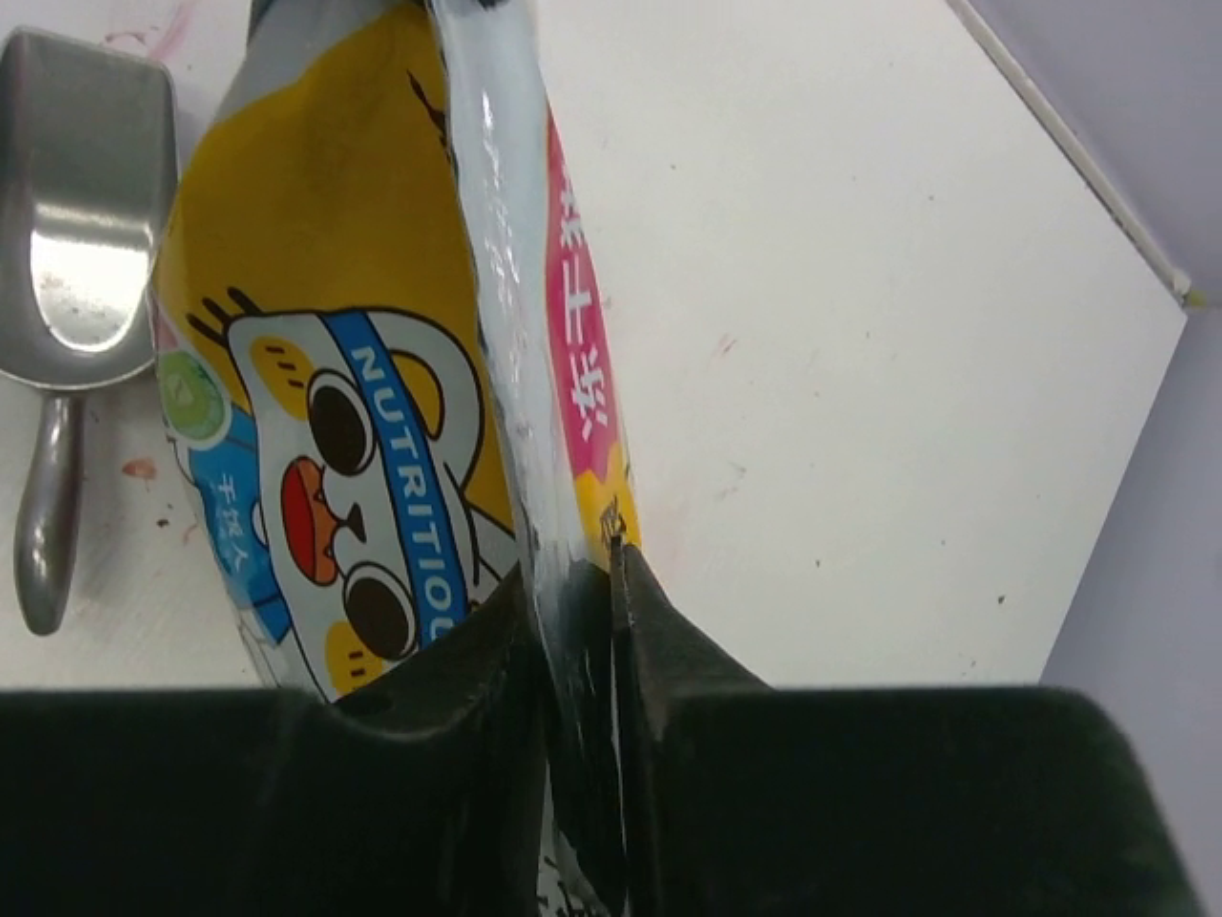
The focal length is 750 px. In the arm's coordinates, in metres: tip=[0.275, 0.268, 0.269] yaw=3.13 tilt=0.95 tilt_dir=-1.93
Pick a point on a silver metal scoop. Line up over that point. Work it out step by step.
Silver metal scoop: pixel (86, 113)
Going straight down, the gripper lands at: (386, 503)
Error right in the picture ≈ -0.122 m
Error up in the picture ≈ 0.164 m
Picture right, in the arm's axes = (cos(yaw), sin(yaw)) = (cos(3.13), sin(3.13)) = (-1.000, 0.012)
Picture up, in the arm's axes = (-sin(yaw), cos(yaw)) = (-0.012, -1.000)
Move = error right × picture right + error up × picture up = -0.122 × (-1.000, 0.012) + 0.164 × (-0.012, -1.000) = (0.120, -0.165) m
Target = tip + move = (0.275, 0.268) + (0.120, -0.165) = (0.395, 0.103) m
Distance to move = √(0.120² + (-0.165)²) = 0.204 m
Lined up before moving (within 0.02 m)? 0.204 ≥ 0.02, so no
